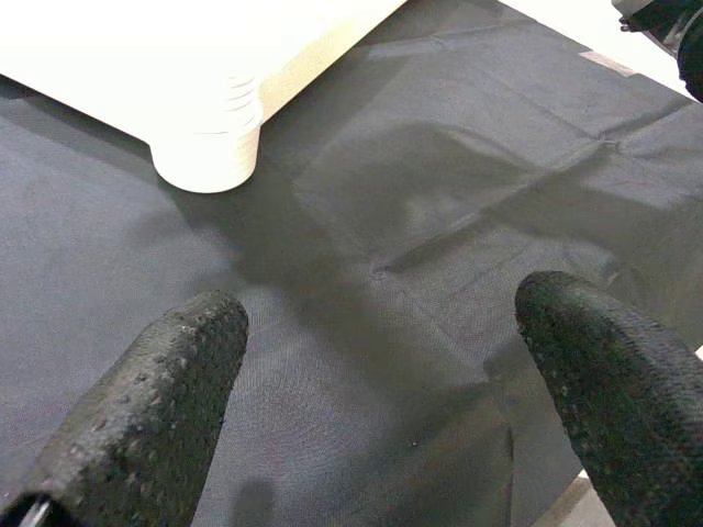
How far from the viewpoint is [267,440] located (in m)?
0.19

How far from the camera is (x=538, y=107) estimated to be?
39.8 cm

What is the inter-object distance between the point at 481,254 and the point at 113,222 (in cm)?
21.1

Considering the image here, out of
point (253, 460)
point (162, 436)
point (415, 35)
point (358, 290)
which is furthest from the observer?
point (415, 35)

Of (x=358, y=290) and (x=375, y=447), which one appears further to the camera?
(x=358, y=290)

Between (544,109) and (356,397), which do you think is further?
(544,109)

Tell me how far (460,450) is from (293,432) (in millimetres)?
77

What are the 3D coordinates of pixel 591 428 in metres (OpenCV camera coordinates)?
(0.040, 0.028, 0.077)

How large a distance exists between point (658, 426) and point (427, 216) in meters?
0.23

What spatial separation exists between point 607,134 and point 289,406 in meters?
0.36

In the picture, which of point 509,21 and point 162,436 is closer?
point 162,436

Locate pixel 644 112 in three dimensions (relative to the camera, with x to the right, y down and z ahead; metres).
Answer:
(0.274, -0.146, 0.424)

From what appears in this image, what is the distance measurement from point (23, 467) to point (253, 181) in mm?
179

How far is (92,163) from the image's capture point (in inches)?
10.10

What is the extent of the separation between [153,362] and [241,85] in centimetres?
17.3

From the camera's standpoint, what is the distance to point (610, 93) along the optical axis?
436 mm

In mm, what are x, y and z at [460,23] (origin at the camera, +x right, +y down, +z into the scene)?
(110, -255, 470)

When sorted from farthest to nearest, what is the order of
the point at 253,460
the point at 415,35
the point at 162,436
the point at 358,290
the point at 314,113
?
the point at 415,35
the point at 314,113
the point at 358,290
the point at 253,460
the point at 162,436

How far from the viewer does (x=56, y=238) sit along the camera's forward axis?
22.5cm

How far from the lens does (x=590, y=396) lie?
0.08 m

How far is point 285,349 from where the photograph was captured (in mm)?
217

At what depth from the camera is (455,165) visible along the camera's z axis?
32.8 cm

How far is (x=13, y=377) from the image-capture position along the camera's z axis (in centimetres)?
18.1
